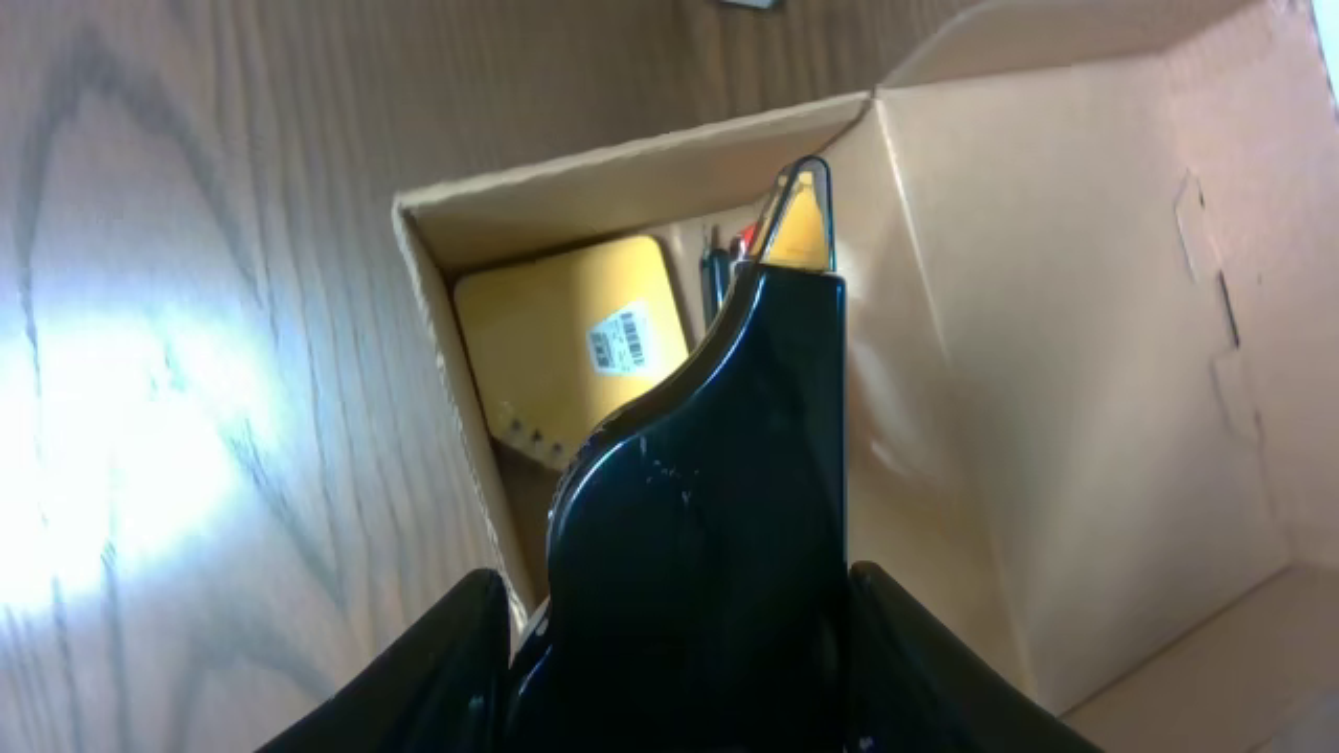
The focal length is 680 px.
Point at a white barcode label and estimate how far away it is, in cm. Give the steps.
Pixel: (620, 344)
Endpoints: (588, 348), (652, 334)
Size in pixels = √((652 - 588)² + (348 - 334)²) = 66 px
True size ≈ 2.5 cm
Distance from the camera = focal length · true size / size in pixels = 680 · 2.5 / 66 = 25.8 cm
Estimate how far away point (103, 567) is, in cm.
23.4
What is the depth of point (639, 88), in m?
0.278
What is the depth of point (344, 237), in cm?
25.3
